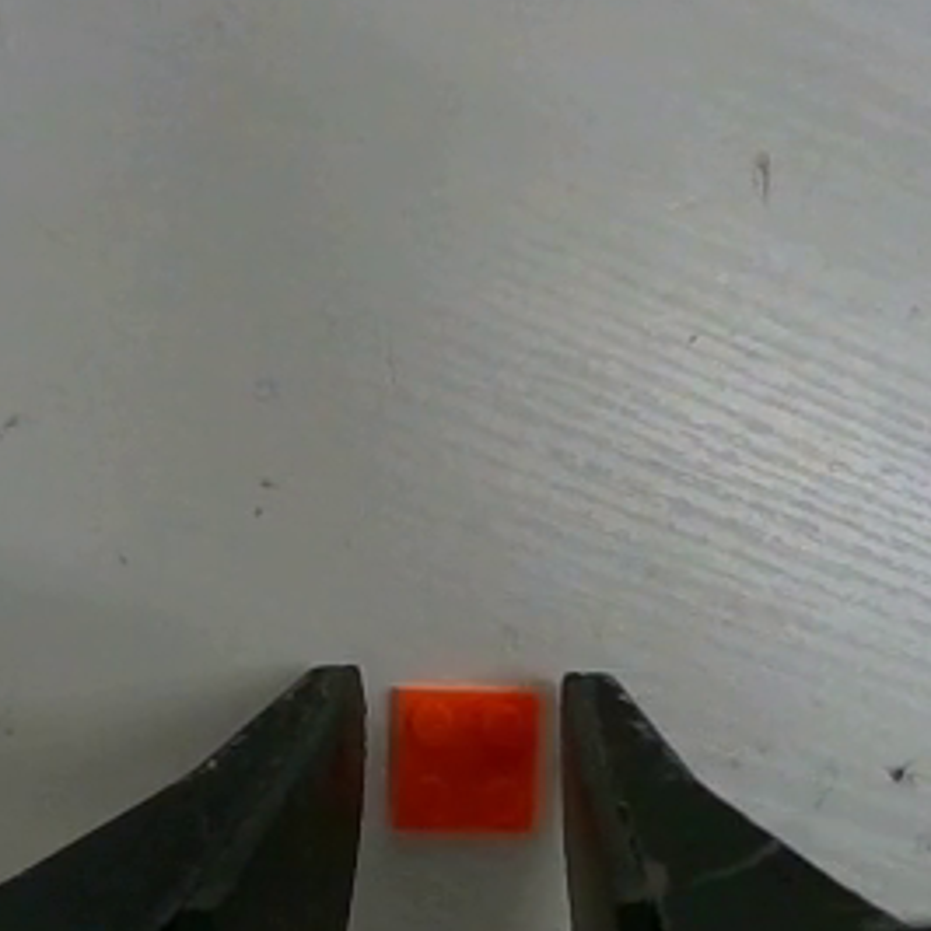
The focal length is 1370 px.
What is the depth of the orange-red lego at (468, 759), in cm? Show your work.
Real size ≈ 1.7 cm
Edge pixels: (390, 759), (537, 759)
Size in pixels = 537 - 390 = 147 px
Distance from the camera = focal length · real size / size in pixels = 1370 · 1.7 / 147 = 15.8 cm
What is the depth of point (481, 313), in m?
0.158
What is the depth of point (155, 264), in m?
0.153
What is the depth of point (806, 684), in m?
0.162
